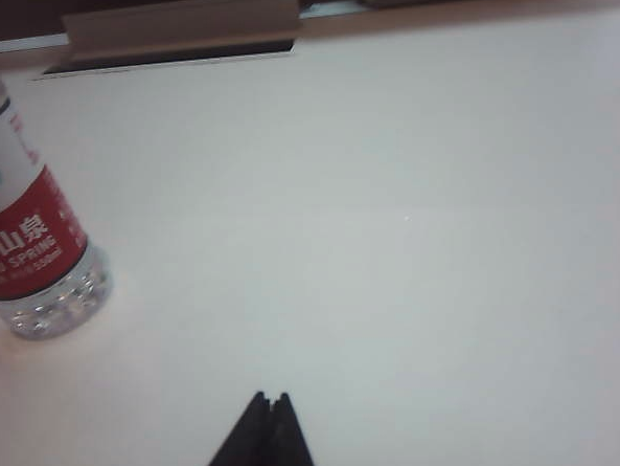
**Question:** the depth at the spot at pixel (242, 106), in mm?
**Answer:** 509

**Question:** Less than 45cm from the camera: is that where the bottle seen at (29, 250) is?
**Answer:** Yes.

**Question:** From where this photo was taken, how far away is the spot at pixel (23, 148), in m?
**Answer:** 0.239

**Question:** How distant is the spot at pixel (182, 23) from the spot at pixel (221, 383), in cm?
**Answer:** 62.2

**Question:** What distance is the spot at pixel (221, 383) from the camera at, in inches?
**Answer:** 9.5

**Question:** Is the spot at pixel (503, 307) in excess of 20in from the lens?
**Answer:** No.

